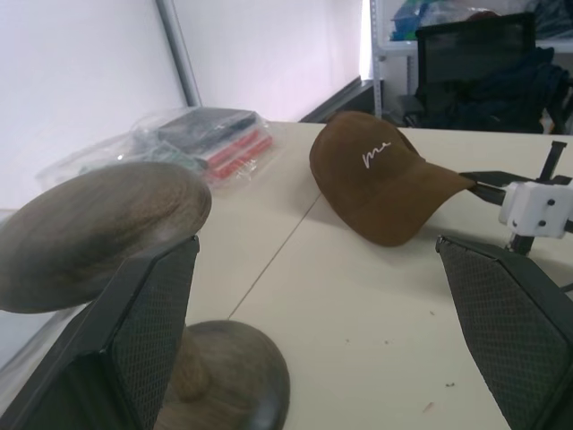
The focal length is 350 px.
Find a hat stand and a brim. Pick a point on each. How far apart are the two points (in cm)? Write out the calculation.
Hat stand: pixel (66, 242), depth ~ 15.3 cm
Brim: pixel (406, 201), depth ~ 40.6 cm
Gap in the image plane ~ 23.6 cm
Depth gap = 40.6 - 15.3 = 25.3 cm
Total distance = sqrt(gap in the image plane**2 + depth gap**2) = sqrt(23.6**2 + 25.3**2) = 34.6 cm
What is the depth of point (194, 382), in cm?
27.5
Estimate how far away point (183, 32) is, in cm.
94.3
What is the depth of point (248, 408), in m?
0.273
